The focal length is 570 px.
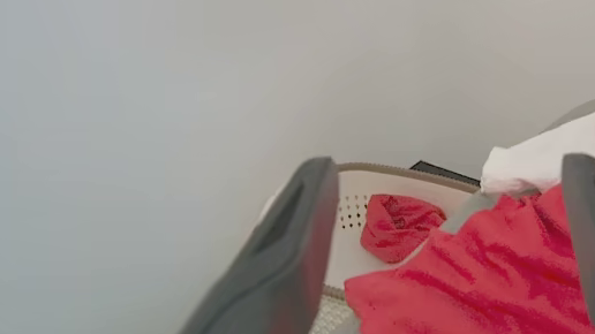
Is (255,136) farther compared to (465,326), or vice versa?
(255,136)

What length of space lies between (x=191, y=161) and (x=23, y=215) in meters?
0.18

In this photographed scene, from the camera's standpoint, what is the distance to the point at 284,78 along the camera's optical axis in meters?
0.83

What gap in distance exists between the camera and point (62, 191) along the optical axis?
72.1 cm

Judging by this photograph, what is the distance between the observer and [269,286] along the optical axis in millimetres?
80

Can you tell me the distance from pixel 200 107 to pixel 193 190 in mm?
114

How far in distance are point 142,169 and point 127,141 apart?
4.4 centimetres

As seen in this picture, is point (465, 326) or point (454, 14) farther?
point (454, 14)

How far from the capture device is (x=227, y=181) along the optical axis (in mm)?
848

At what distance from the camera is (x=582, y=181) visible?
8.8cm

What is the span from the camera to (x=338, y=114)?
3.007ft

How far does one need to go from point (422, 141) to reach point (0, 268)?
24.16 inches

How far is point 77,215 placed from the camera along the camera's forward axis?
2.439 ft

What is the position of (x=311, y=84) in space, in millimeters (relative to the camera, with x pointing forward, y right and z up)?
(863, 18, 122)

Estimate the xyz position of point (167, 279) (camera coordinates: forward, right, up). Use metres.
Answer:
(0.850, -0.162, -0.143)

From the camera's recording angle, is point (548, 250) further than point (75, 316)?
No

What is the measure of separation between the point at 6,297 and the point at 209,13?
1.239ft

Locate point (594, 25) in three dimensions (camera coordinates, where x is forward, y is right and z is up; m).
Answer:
(0.655, 0.371, 0.176)

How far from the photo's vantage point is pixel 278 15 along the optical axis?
2.575ft

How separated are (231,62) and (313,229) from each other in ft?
2.31

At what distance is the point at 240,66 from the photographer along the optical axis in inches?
30.86
